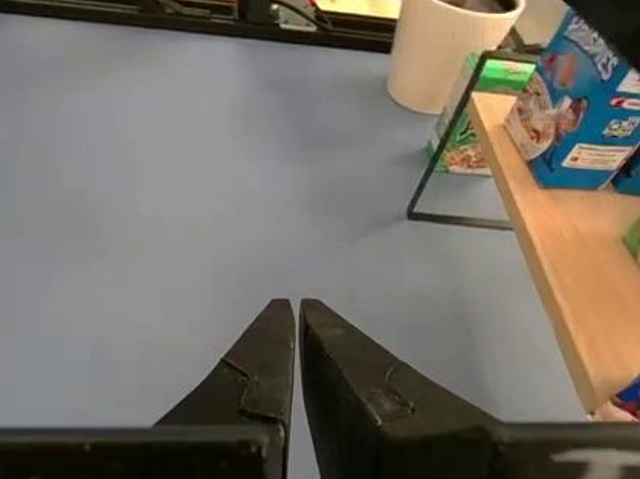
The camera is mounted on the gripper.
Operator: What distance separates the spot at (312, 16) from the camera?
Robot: 0.722 meters
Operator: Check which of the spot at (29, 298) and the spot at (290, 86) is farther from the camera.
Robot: the spot at (290, 86)
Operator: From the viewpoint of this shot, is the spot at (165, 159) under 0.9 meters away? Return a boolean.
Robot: true
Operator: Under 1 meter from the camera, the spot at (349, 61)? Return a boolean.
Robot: true
